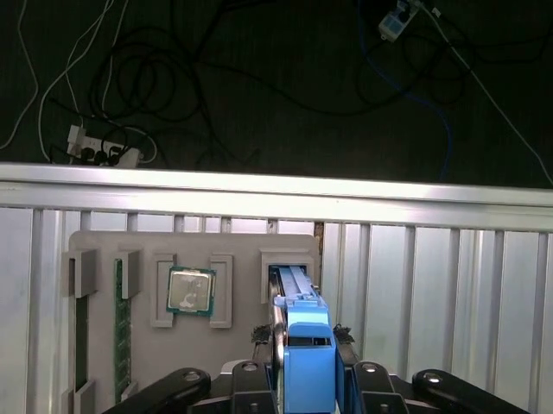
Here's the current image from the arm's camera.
- width across the processor chip (inches): 1.4
- green memory stick pixel: (122,329)
